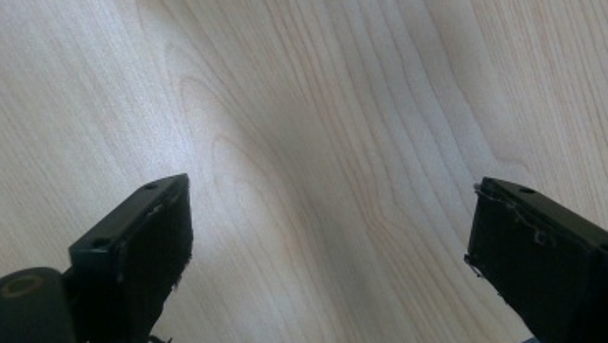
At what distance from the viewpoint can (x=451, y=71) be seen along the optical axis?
0.170 m

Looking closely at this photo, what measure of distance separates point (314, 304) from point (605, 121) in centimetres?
17.1

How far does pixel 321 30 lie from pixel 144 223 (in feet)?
0.404

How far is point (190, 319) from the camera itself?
178 mm

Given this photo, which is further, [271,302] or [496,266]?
[271,302]

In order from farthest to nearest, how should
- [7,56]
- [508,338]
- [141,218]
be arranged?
[508,338] > [7,56] > [141,218]

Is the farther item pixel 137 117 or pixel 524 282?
pixel 137 117

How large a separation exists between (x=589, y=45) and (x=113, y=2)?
0.218 m

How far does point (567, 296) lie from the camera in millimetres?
68

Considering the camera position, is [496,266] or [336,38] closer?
[496,266]

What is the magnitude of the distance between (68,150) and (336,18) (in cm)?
13.5

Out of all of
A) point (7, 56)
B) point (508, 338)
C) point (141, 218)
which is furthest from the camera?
point (508, 338)

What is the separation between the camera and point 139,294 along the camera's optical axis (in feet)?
0.226

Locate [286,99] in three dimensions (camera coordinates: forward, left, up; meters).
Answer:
(0.165, 0.008, 0.033)

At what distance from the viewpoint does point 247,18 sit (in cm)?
15.8

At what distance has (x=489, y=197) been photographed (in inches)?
3.55

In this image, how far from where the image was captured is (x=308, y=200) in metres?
0.174

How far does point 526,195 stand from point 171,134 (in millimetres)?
139

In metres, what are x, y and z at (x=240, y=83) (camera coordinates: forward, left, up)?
(0.162, 0.029, 0.040)

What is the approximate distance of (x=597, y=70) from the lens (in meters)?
0.176

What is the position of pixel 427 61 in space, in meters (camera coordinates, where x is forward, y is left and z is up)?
(0.168, -0.057, 0.051)

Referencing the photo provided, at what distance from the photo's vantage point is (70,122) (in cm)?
15.8

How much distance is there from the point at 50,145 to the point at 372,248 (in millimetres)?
159
